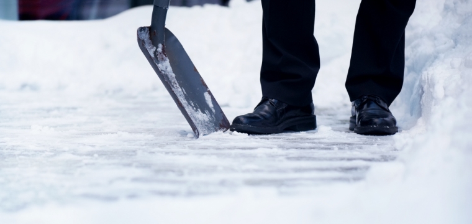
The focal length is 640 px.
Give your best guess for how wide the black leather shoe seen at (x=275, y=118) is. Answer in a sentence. Side to side, the width of the black leather shoe seen at (x=275, y=118) is about 0.11 metres.
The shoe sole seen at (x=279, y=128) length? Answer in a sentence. A ruler laid along the shoe sole seen at (x=279, y=128) would read about 0.28 metres.
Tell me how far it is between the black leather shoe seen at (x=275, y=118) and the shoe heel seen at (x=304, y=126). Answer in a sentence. distance from the black leather shoe seen at (x=275, y=118) to the shoe heel seen at (x=304, y=126) is roughly 0.13 metres
